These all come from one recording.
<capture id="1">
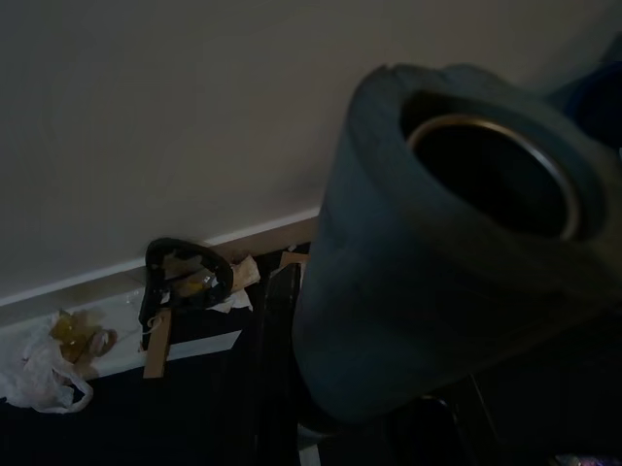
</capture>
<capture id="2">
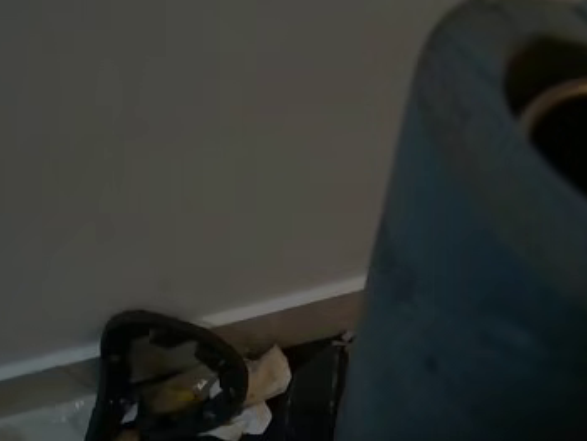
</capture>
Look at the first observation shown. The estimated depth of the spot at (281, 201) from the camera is 614 mm.
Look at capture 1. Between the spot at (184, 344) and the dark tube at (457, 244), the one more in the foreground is the dark tube at (457, 244).
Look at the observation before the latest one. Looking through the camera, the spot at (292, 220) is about 656 mm away.
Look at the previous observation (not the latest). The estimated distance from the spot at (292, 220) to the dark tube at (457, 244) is 615 mm.
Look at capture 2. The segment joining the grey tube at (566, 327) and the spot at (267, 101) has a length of 436 mm.
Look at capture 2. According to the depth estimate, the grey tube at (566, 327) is 44 mm from the camera.
